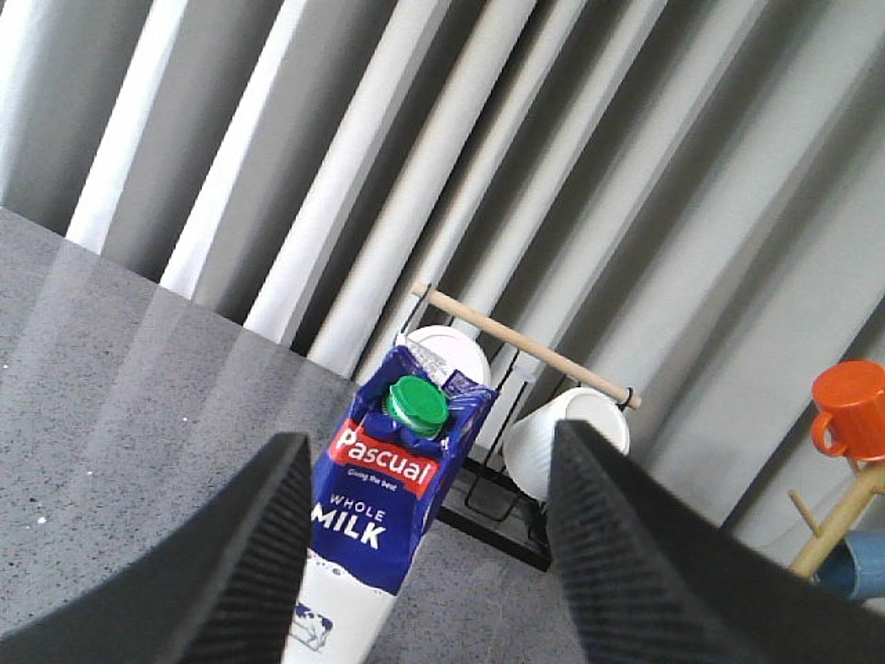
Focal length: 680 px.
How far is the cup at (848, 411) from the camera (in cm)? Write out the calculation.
True size ≈ 9.2 cm
Opposite edges: (848, 361), (848, 457)
Apparent size = 457 - 361 = 96 px
Distance from the camera = focal length * true size / apparent size = 680 * 9.2 / 96 = 65.2 cm
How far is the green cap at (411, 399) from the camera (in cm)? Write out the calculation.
True size ≈ 3.1 cm
Opposite edges: (391, 387), (445, 421)
Apparent size = sqrt((445 - 391)^2 + (421 - 387)^2) = 64 px
Distance from the camera = focal length * true size / apparent size = 680 * 3.1 / 64 = 32.9 cm
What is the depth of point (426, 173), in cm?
76.0
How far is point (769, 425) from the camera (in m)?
0.814
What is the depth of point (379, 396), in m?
0.330
